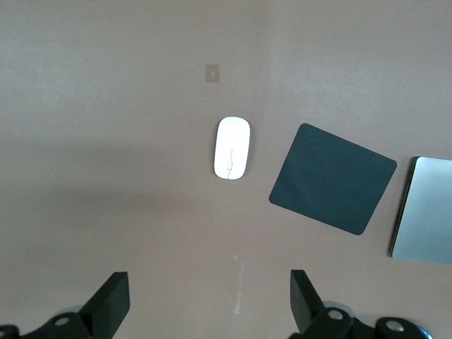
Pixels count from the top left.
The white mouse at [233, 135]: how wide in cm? 5.6 cm
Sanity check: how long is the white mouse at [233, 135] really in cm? 11.1 cm
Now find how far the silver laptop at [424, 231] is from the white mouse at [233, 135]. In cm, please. 42.8 cm
